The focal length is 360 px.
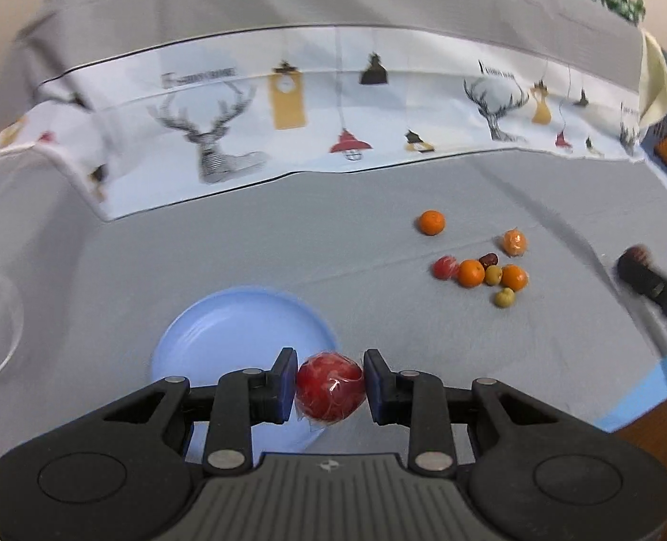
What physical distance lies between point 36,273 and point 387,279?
0.438 metres

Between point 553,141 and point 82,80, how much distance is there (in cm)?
106.6

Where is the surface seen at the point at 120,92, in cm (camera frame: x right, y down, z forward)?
(-36.5, -30.6, 46.9)

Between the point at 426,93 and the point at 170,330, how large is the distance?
2.086 ft

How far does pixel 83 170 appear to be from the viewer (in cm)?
42.9

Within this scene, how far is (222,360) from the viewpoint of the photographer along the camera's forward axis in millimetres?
359

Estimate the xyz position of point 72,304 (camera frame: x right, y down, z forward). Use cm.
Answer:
(-32.5, 4.2, 35.1)

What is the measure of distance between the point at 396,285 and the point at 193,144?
1.404 ft

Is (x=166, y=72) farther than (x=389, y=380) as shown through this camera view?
Yes

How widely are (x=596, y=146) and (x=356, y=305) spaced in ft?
3.062

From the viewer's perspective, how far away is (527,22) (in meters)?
0.563

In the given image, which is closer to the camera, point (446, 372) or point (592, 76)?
point (446, 372)

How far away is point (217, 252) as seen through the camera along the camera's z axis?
1.522 feet

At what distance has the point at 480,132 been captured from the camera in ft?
2.285

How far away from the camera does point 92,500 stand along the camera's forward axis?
0.131 ft

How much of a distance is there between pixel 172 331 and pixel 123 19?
53.7 centimetres

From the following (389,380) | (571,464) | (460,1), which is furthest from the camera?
(460,1)

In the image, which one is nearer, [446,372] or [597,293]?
[446,372]

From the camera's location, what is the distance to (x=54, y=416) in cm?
24.7

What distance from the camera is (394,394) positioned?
0.333ft

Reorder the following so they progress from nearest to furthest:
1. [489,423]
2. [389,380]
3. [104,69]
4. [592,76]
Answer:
[489,423], [389,380], [104,69], [592,76]

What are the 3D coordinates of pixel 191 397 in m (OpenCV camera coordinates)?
(-0.041, 0.037, 0.092)

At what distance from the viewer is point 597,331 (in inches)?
16.17
